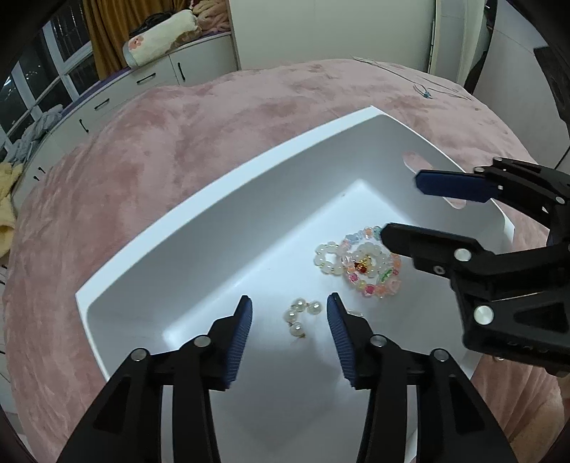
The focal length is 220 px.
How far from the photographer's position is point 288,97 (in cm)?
32.6

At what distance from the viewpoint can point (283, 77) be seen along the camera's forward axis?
1.269 feet

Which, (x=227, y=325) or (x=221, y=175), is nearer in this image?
(x=227, y=325)

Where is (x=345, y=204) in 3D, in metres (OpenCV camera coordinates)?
(0.065, -0.046, 0.237)

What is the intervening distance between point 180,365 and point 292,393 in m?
0.13

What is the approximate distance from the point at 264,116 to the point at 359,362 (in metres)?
0.33

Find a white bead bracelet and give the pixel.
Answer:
[326, 256]

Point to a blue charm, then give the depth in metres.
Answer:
[425, 93], 0.342 metres

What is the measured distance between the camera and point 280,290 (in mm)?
192

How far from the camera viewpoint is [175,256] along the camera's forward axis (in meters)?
0.12

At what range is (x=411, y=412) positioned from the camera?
0.449 ft

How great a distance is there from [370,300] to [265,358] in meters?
0.11

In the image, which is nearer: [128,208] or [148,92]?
[128,208]

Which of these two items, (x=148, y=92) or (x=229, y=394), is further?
(x=148, y=92)

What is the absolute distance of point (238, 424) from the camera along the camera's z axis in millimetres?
137

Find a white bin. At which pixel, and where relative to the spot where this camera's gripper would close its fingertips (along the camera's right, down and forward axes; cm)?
(221,199), offset (-3.6, -6.0, -1.6)

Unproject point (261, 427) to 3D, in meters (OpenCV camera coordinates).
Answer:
(-0.022, 0.153, 0.137)

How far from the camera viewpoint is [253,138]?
265 mm

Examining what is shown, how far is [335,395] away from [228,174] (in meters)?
0.19

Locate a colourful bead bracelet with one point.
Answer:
(370, 276)

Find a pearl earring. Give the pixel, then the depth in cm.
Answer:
(290,315), 18.2 cm

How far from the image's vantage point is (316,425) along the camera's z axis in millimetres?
138
